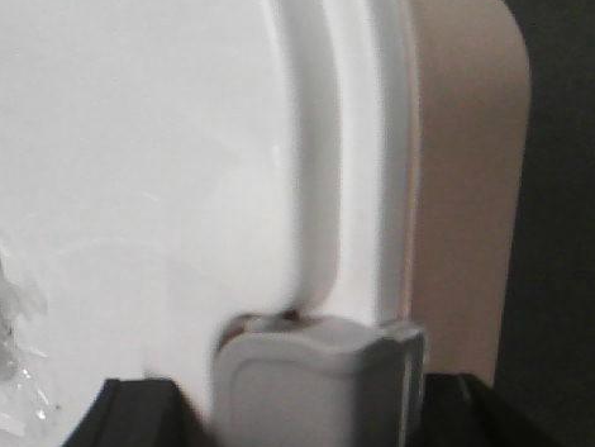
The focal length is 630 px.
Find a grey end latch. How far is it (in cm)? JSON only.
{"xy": [317, 396], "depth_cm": 8.6}
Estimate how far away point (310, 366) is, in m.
0.086
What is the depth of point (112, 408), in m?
0.094
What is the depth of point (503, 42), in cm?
10.7
